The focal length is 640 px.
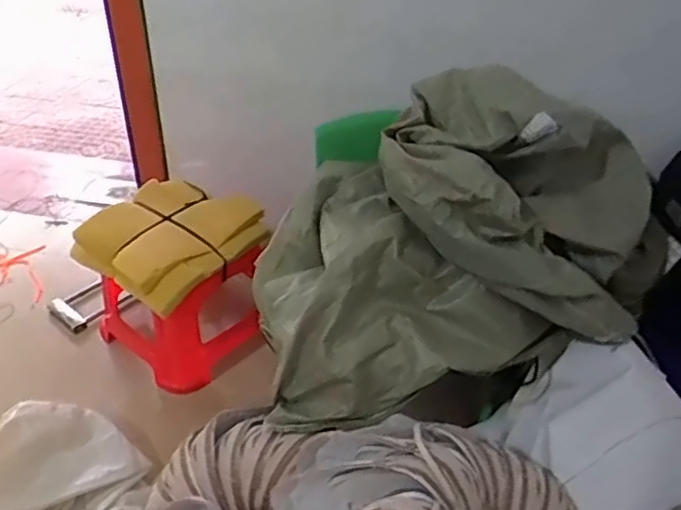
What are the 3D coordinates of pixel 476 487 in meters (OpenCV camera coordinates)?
(0.179, 0.306, 0.849)

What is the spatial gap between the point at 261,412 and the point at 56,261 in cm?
80.1

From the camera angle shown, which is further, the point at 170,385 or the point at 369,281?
the point at 170,385

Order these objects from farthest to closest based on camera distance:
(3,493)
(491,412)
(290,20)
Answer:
(290,20)
(491,412)
(3,493)

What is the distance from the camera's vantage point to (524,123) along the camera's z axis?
1067mm

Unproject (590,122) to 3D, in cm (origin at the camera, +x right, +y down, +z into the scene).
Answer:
(42.5, -22.6, 108.9)

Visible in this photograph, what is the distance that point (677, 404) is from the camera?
106.5cm

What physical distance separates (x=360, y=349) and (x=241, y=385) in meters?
0.376

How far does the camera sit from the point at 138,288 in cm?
114.5

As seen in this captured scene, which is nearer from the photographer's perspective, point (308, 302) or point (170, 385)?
point (308, 302)

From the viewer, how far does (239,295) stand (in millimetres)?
1519

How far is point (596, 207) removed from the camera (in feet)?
3.581

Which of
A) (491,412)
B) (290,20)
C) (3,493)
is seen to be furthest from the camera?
(290,20)

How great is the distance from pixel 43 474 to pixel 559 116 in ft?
3.316

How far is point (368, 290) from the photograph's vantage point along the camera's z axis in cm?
101.1

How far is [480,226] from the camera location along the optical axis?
3.297ft

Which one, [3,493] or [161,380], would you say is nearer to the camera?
[3,493]

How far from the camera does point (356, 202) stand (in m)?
1.091

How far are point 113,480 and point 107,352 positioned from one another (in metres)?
0.361

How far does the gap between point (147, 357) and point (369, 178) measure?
0.566 m

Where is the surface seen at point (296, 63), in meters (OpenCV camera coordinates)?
(-0.106, -0.463, 1.542)

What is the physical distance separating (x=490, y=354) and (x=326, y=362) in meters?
0.288

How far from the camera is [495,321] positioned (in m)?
1.050
